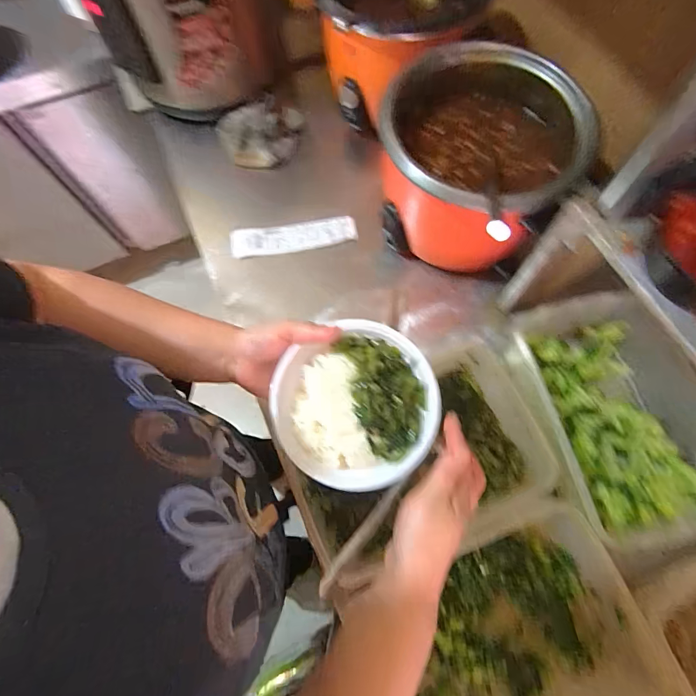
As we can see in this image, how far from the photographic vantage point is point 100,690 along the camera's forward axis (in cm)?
17.5

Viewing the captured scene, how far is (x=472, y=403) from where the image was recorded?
1.859ft

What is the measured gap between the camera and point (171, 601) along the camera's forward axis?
218mm

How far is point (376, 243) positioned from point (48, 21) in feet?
2.771

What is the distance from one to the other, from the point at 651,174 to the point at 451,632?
1.806ft

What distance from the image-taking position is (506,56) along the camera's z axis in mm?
549

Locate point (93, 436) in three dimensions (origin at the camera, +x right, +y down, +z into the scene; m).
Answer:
(-0.144, 0.050, 0.227)

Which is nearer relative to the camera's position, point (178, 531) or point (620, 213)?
point (178, 531)

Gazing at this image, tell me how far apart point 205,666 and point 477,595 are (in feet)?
1.251

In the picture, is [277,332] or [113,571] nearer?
[113,571]

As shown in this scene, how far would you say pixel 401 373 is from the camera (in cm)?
40.2

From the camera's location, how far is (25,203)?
3.658ft

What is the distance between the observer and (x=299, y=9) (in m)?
0.814

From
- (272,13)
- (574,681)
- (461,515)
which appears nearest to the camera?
(461,515)

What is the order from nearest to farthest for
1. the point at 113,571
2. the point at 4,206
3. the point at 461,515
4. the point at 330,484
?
the point at 113,571 → the point at 461,515 → the point at 330,484 → the point at 4,206

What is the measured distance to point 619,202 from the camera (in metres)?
0.398

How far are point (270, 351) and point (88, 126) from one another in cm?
92.7

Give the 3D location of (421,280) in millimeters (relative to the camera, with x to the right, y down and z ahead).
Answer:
(135, -122, 700)

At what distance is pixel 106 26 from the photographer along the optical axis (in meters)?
0.641

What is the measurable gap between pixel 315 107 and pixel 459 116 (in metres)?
0.316

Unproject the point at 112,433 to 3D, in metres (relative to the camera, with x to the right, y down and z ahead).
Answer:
(-0.138, 0.050, 0.234)

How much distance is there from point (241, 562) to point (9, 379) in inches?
7.01

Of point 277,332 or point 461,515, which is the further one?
point 277,332
